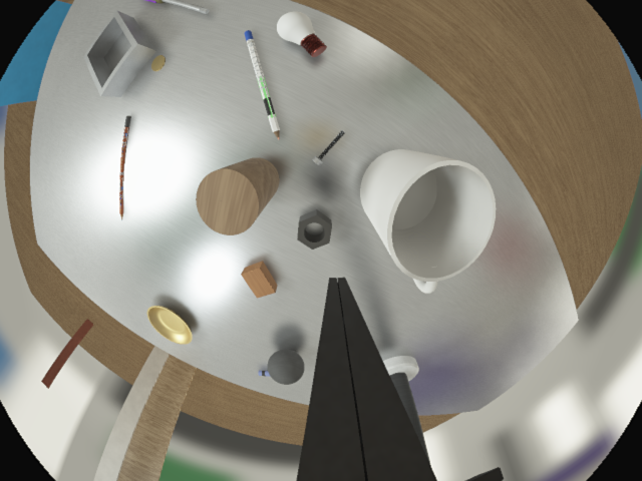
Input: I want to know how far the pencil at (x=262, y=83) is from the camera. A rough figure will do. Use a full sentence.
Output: The picture puts the pencil at (x=262, y=83) at a depth of 16cm.
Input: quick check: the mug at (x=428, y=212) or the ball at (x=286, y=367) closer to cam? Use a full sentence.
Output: Of the mug at (x=428, y=212) and the ball at (x=286, y=367), the one in front from the camera's view is the mug.
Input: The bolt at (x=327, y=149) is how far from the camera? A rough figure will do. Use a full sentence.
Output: The estimated depth of the bolt at (x=327, y=149) from the camera is 19cm.
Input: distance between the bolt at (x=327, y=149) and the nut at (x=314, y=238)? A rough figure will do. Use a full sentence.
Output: As the crow flies, the bolt at (x=327, y=149) to the nut at (x=314, y=238) is 9cm.
